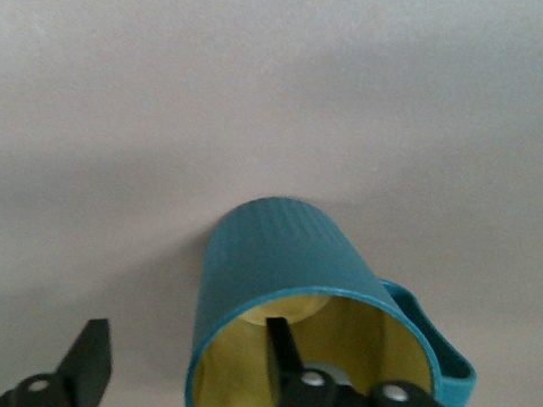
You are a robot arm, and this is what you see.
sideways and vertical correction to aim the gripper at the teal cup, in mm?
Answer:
31 mm right; 34 mm up
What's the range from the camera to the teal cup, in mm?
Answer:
146 mm
